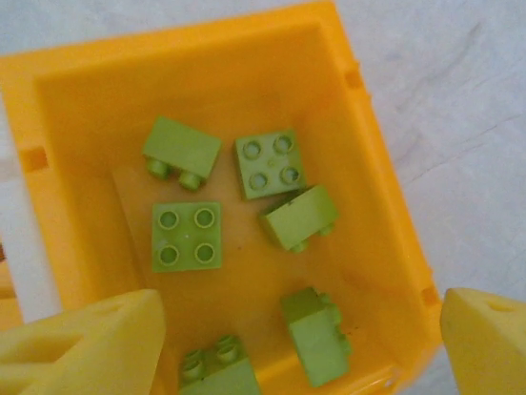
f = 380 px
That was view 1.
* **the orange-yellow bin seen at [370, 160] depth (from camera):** 14 centimetres
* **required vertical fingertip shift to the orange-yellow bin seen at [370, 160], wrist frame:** 1 centimetre up
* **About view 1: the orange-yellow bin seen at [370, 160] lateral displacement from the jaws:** 3 centimetres right
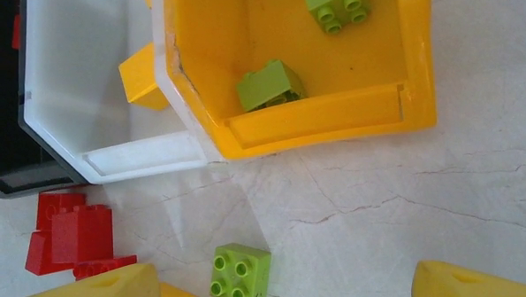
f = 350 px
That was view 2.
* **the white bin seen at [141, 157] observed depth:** 23 centimetres
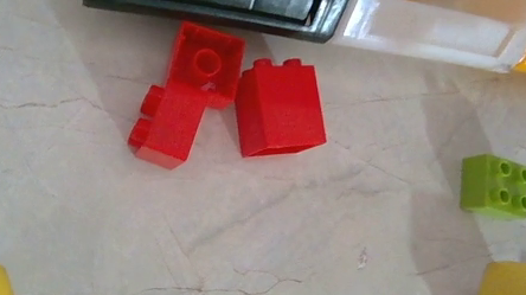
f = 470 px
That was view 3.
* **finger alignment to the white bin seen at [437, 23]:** 10 centimetres right; 1 centimetre up
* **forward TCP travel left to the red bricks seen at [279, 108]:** 12 centimetres
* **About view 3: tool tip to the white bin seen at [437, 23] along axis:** 17 centimetres
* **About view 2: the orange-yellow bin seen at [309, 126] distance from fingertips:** 10 centimetres
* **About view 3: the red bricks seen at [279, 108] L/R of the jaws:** right
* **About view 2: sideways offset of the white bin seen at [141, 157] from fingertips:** 9 centimetres left
